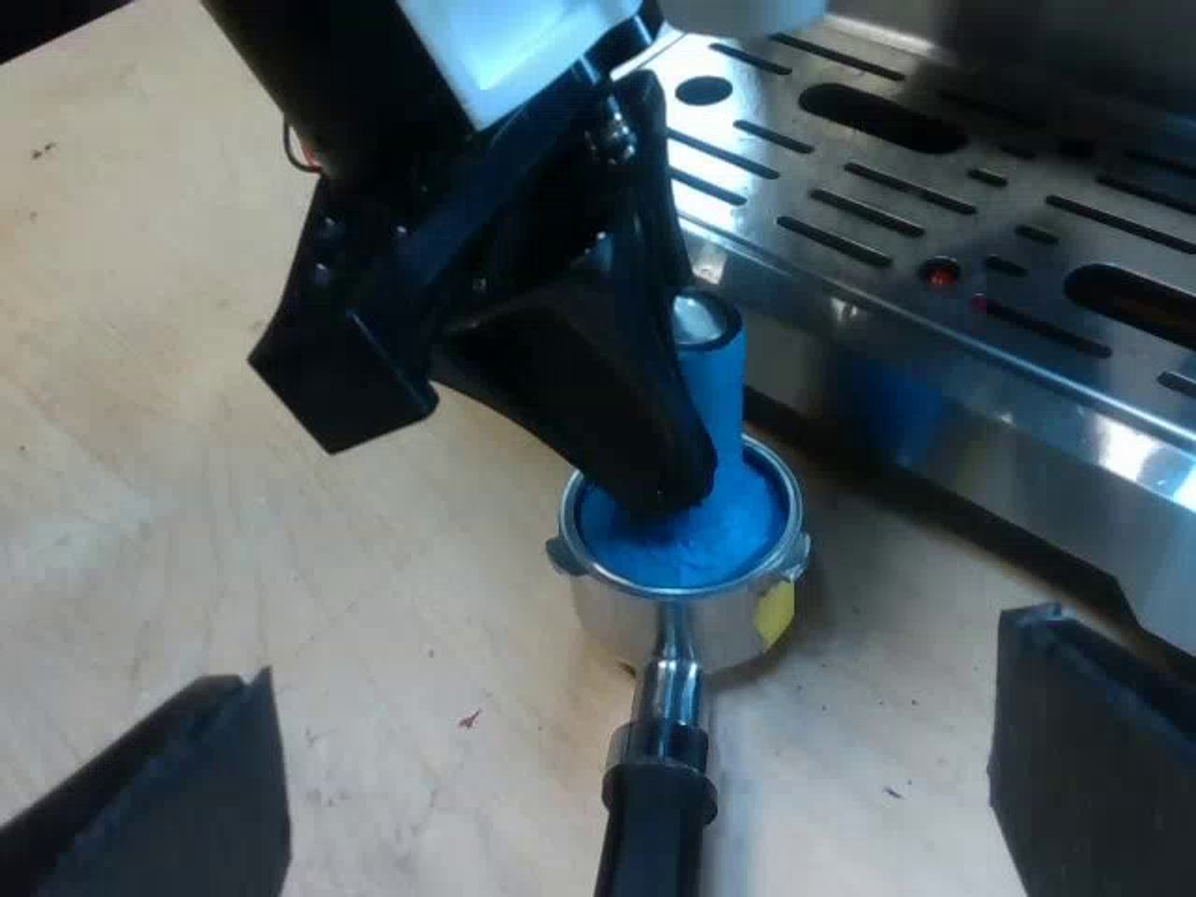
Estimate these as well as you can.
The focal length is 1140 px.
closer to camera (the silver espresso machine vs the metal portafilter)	The metal portafilter.
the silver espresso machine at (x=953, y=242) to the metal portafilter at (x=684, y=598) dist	12.5 cm.
